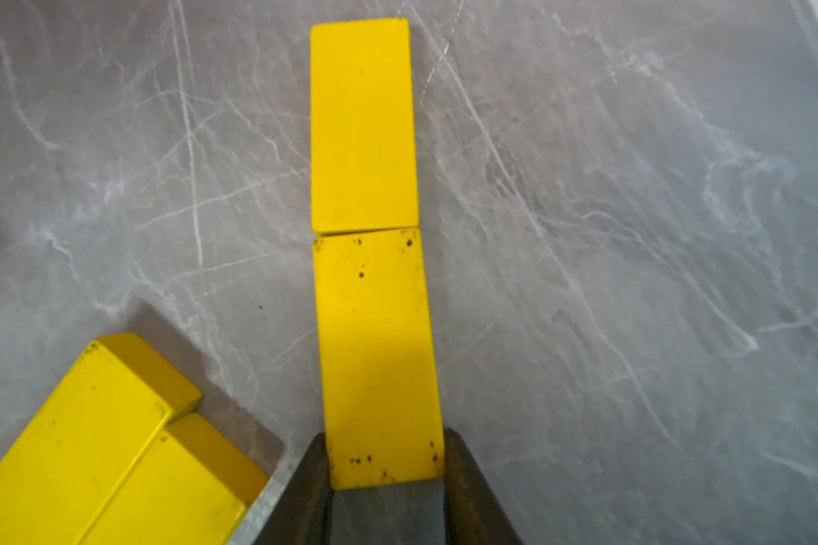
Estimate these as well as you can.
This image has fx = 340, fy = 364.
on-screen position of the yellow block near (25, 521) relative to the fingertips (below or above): below
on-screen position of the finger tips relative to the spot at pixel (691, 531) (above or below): above
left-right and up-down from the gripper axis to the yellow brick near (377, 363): left by 4 mm, up by 23 mm
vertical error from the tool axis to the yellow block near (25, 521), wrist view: down by 8 mm
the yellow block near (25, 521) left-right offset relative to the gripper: left by 95 mm
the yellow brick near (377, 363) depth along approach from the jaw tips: 8 mm
